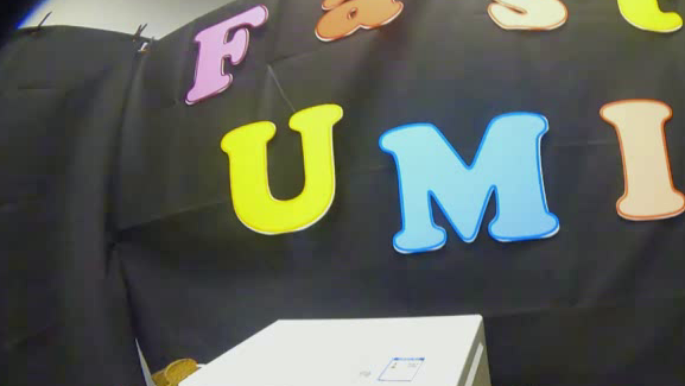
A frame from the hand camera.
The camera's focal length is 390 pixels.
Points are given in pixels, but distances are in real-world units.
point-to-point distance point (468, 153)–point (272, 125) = 0.485 metres
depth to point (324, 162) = 0.884 metres
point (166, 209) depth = 1.005 metres
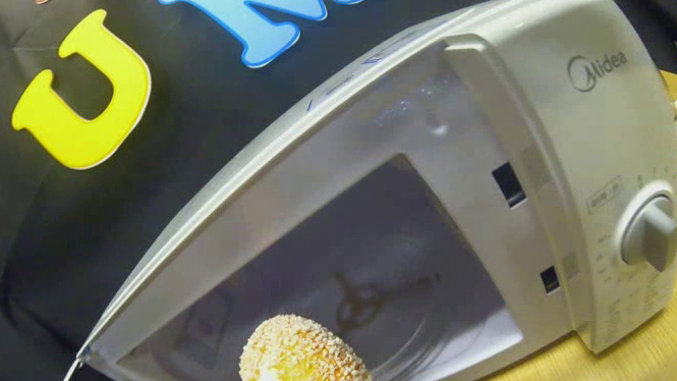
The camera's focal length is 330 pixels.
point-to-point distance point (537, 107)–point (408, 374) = 0.232 metres
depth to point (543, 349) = 0.200 metres
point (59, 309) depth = 0.486 metres
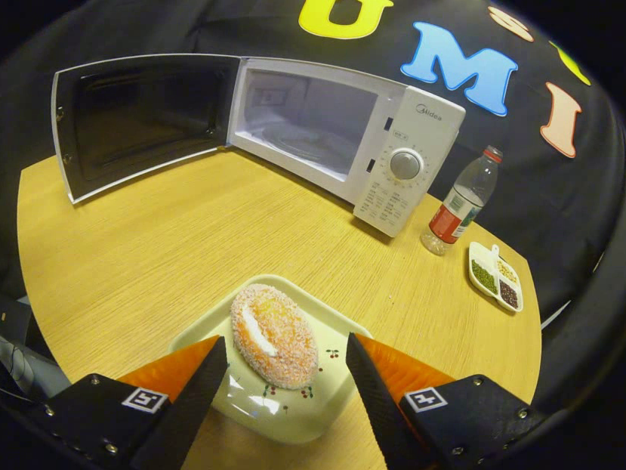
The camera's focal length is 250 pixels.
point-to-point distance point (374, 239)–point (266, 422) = 0.317 metres
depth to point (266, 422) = 0.135 metres
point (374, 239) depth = 0.376 metres
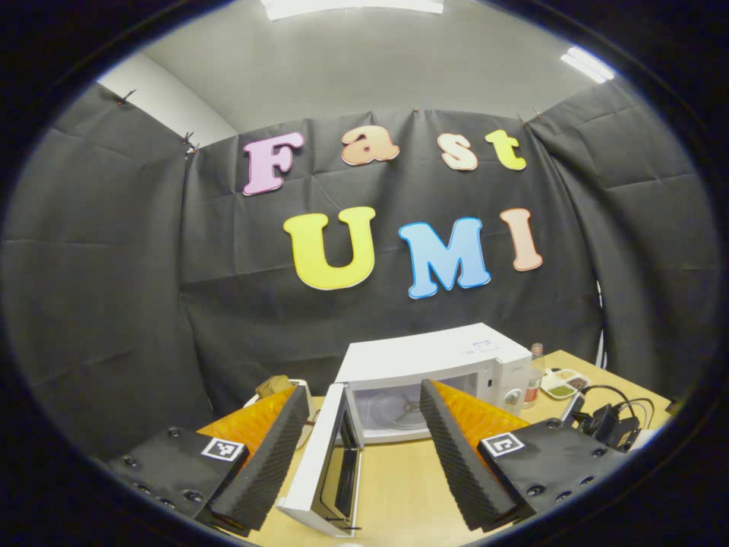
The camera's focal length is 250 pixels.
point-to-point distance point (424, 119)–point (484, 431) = 1.352 metres
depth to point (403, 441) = 0.499 metres
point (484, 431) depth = 0.075 metres
